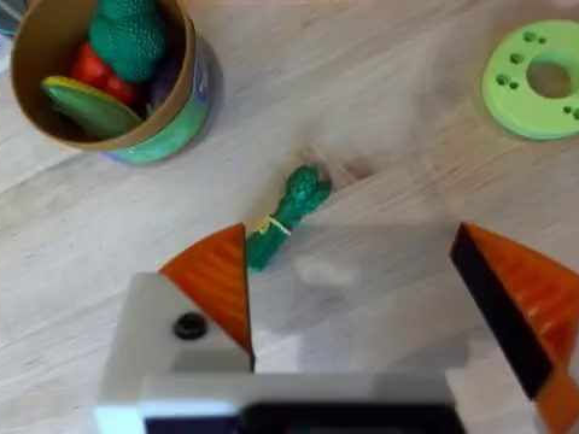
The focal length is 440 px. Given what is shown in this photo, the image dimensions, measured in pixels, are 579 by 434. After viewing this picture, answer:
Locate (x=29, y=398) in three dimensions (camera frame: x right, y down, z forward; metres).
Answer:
(-0.234, 0.164, 0.374)

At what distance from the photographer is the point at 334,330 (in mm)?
352

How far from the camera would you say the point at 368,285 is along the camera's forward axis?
1.160 feet

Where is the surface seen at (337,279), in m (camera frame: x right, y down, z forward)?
(0.038, 0.050, 0.357)

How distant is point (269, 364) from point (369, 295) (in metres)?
0.10

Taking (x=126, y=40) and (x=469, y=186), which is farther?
(x=469, y=186)

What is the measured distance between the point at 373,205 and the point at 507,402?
172 mm

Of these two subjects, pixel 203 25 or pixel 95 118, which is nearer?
pixel 95 118

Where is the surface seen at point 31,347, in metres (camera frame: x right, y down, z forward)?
(-0.235, 0.119, 0.380)

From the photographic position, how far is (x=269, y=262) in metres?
0.36

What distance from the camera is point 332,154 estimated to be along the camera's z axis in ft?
1.22

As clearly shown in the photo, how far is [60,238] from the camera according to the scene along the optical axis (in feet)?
1.28

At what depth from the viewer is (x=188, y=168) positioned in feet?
1.26

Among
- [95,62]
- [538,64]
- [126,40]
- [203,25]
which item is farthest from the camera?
[203,25]

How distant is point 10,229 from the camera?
1.305 ft

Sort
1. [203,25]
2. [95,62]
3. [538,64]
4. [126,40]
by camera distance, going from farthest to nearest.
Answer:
[203,25] > [538,64] > [95,62] > [126,40]

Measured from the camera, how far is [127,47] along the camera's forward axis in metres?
0.31

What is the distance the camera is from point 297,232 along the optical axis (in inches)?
14.39

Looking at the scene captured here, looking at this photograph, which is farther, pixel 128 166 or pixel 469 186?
pixel 128 166

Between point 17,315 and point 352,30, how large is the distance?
1.298ft

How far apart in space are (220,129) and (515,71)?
0.769 feet

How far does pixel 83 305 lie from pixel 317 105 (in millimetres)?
272

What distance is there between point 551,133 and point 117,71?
12.76 inches
